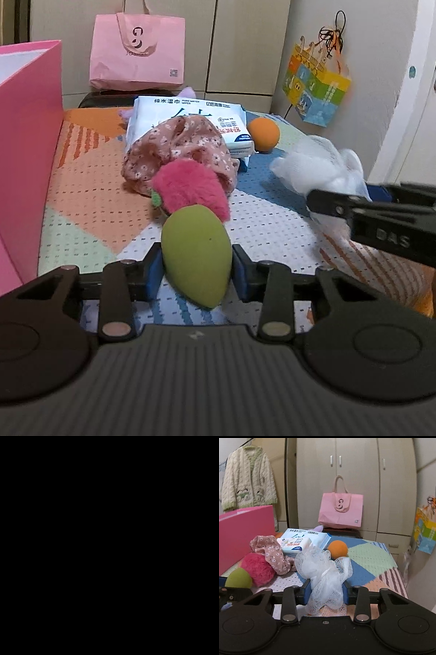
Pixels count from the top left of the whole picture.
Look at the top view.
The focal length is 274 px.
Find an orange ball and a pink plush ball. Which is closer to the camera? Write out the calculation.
Orange ball: at (262, 134), depth ≈ 29.6 cm
Pink plush ball: at (192, 187), depth ≈ 17.0 cm
Depths: 17.0 < 29.6
Closer to the camera: pink plush ball
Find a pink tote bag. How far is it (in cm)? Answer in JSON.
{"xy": [137, 52], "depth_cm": 80.2}
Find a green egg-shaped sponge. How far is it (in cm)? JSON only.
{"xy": [196, 253], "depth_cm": 12.7}
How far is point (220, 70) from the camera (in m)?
1.048
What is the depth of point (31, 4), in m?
0.668
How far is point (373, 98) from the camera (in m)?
0.652
